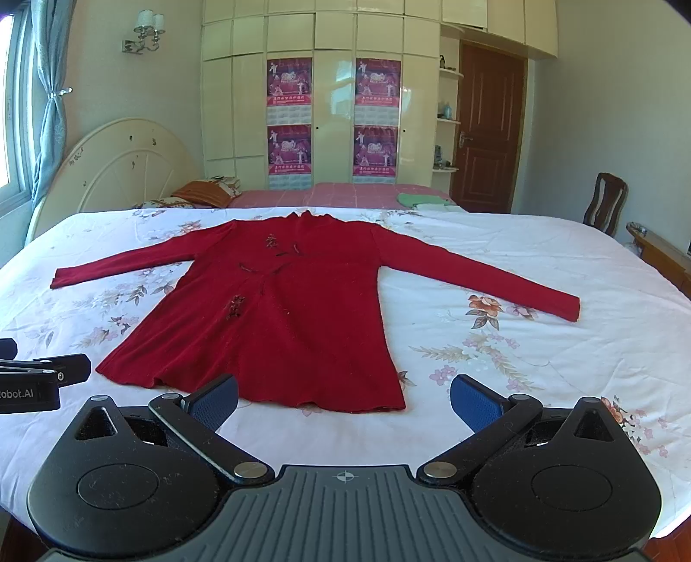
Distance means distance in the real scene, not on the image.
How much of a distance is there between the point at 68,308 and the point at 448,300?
58.4cm

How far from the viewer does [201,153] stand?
91.47 inches

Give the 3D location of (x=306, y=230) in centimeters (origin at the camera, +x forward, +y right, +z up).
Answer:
(60.2, -7.5, 13.2)

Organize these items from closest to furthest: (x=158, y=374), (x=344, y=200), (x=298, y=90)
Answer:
(x=158, y=374) < (x=344, y=200) < (x=298, y=90)

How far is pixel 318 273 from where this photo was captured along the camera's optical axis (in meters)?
0.47

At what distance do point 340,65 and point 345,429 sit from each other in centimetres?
265.9

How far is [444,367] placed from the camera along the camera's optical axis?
1.019ft

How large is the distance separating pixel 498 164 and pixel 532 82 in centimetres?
109.4

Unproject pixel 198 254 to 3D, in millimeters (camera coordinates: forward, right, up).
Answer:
(517, -255, 78)

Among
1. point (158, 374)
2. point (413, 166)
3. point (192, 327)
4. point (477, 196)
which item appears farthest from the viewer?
point (477, 196)

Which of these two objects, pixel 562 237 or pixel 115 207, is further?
pixel 115 207

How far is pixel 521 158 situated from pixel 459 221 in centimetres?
306.3

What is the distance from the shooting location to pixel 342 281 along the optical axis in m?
0.45

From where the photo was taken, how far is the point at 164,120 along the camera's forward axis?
168.9cm

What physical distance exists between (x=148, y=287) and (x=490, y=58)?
11.579 ft

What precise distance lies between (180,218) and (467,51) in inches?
124.95

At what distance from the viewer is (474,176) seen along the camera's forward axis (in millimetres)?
2991

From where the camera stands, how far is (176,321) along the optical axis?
1.187 ft

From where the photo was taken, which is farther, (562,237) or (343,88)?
(343,88)

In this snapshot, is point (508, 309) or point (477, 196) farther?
point (477, 196)

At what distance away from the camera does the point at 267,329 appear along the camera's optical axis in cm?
35.6

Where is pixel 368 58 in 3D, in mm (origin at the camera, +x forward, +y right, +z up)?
(2028, 179, 1911)

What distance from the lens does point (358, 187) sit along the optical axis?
2.05 meters
